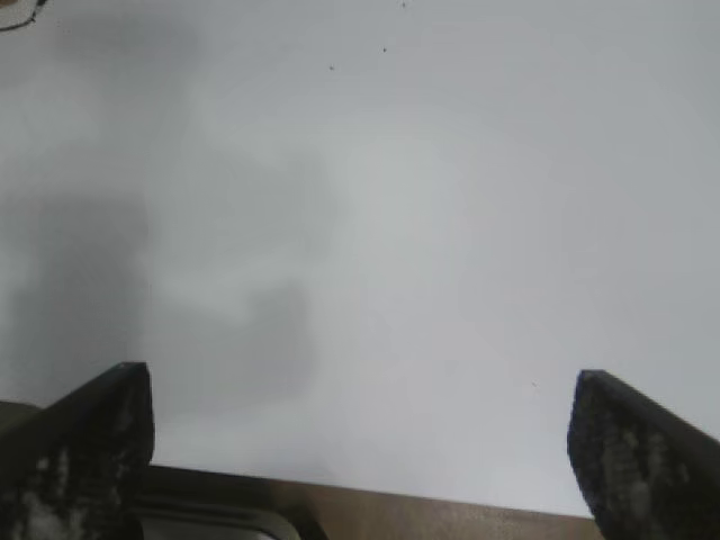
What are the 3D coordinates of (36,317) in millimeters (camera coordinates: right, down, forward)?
(-187, 34, 333)

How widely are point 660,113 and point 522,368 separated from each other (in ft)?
0.604

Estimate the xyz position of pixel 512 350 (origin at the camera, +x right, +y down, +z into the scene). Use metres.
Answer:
(0.083, 0.052, 0.324)

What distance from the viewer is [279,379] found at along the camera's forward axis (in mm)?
320

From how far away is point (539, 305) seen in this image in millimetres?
331

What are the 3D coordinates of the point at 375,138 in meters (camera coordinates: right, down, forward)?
(0.007, -0.074, 0.359)

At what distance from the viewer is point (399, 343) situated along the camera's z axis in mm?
325

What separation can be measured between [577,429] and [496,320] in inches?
8.35

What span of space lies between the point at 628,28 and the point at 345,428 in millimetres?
307

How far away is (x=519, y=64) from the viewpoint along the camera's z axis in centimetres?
37.0

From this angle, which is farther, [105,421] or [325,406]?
[325,406]

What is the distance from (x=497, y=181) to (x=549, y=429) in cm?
14.5

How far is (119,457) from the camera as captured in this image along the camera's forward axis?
0.105 meters

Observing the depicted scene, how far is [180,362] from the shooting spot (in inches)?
12.66

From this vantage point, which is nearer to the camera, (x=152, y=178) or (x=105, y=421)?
(x=105, y=421)

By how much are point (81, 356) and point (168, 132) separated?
0.142 m

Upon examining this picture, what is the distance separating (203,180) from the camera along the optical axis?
35.2 cm

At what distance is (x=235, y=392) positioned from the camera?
0.318 meters

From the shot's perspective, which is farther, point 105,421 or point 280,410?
point 280,410

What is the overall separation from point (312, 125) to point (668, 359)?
248 millimetres

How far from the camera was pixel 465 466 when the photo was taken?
0.308 meters
